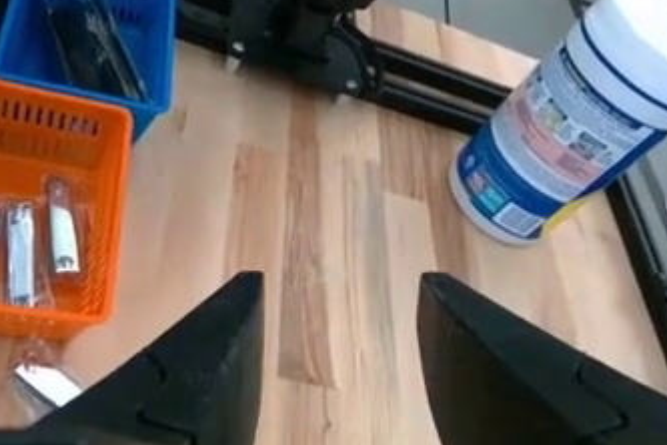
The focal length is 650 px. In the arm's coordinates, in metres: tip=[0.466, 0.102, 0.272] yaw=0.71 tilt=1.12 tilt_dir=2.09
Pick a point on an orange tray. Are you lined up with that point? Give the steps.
Orange tray: at (11, 135)
Spot straight below the gripper: below the image
Error right in the image ≈ -0.099 m
Error up in the image ≈ 0.242 m
Image right, in the arm's axes = (cos(yaw), sin(yaw)) = (cos(0.71), sin(0.71)) = (0.758, 0.652)
Image up, in the arm's axes = (-sin(yaw), cos(yaw)) = (-0.652, 0.758)
Move = error right × image right + error up × image up = -0.099 × (0.758, 0.652) + 0.242 × (-0.652, 0.758) = (-0.233, 0.119) m
Target = tip + move = (0.466, 0.102) + (-0.233, 0.119) = (0.233, 0.221) m
Distance to move = √((-0.233)² + 0.119²) = 0.262 m
Lined up (within 0.02 m)? 0.262 ≥ 0.02, so no
